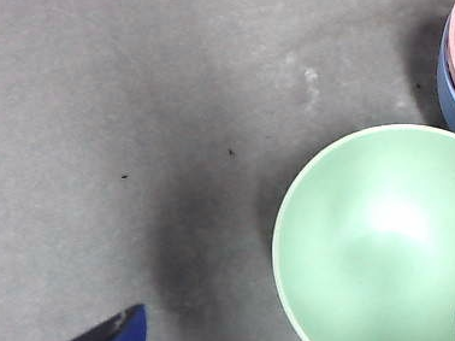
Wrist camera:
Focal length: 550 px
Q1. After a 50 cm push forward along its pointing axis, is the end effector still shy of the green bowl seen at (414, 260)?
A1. no

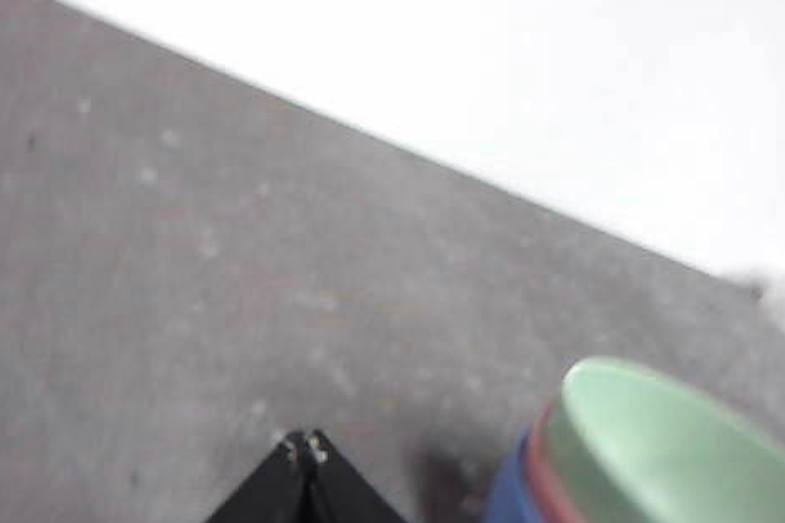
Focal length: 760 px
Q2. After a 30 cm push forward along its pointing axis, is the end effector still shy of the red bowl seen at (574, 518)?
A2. no

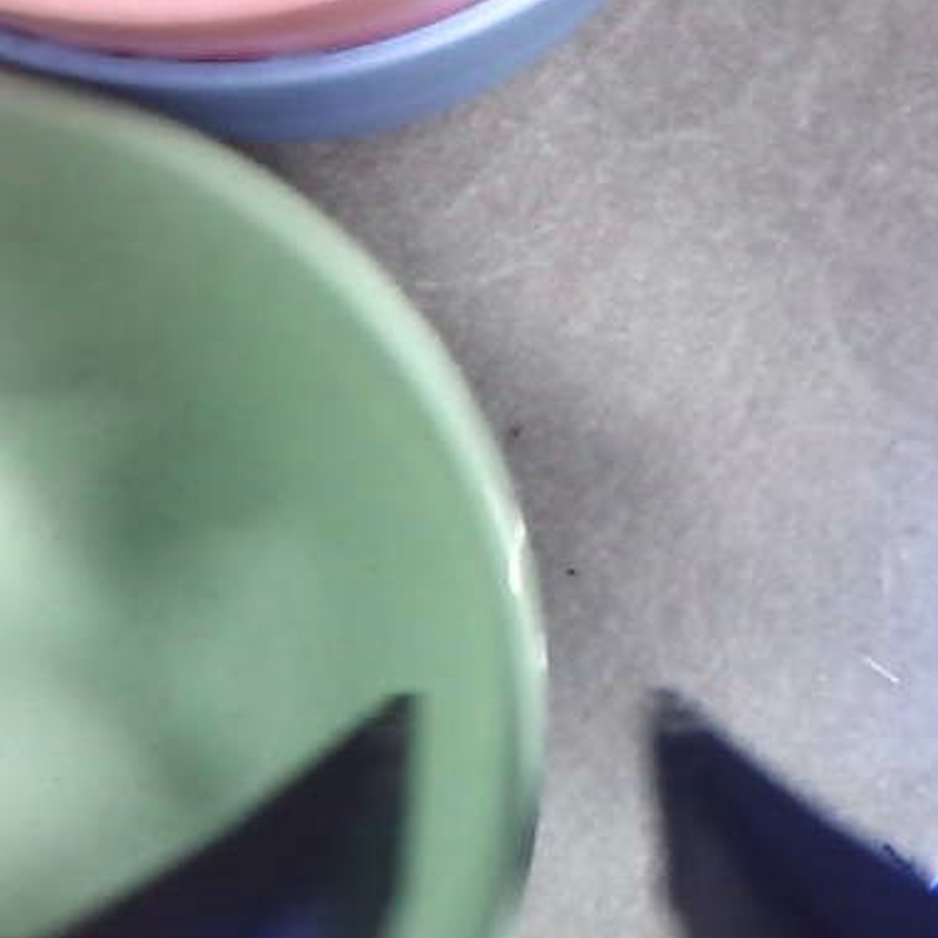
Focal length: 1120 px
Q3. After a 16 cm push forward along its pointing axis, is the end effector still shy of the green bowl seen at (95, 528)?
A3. no

